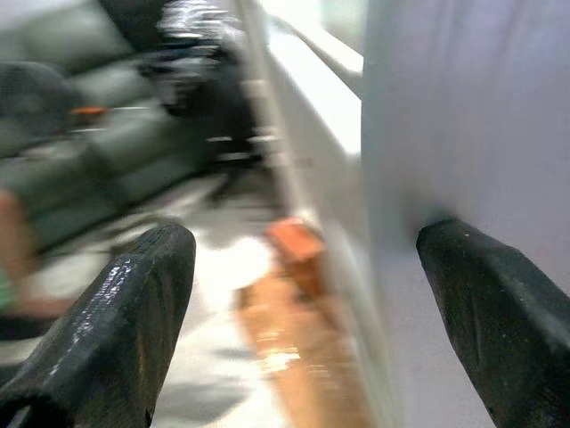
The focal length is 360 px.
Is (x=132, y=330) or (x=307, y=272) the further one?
(x=307, y=272)

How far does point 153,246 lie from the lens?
0.252 feet

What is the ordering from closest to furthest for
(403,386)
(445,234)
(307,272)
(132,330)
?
1. (132,330)
2. (445,234)
3. (403,386)
4. (307,272)

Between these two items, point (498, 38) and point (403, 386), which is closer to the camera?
point (498, 38)

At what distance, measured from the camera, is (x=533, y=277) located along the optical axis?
6.4 cm

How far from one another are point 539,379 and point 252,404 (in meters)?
0.91

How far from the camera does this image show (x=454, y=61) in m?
0.07

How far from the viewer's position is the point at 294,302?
1.02 metres

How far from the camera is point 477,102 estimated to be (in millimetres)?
80

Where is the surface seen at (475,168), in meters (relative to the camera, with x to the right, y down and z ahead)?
(0.046, -0.010, 0.088)

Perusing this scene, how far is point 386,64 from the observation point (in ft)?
0.25

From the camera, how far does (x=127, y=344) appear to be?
6.0 cm

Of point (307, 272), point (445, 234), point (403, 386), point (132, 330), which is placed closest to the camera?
point (132, 330)

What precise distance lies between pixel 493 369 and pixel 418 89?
0.06 meters

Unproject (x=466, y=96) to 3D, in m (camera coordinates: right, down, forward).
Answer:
(0.040, -0.025, 0.079)

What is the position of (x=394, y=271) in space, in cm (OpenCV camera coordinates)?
(3.1, 1.7, 10.3)

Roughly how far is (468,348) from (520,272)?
0.02 m

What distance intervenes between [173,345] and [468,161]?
0.274 ft

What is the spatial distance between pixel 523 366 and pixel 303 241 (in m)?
0.89

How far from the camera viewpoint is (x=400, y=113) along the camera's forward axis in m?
0.08

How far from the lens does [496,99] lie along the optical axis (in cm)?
8.0

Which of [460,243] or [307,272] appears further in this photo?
[307,272]

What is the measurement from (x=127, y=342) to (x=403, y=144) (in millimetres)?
70
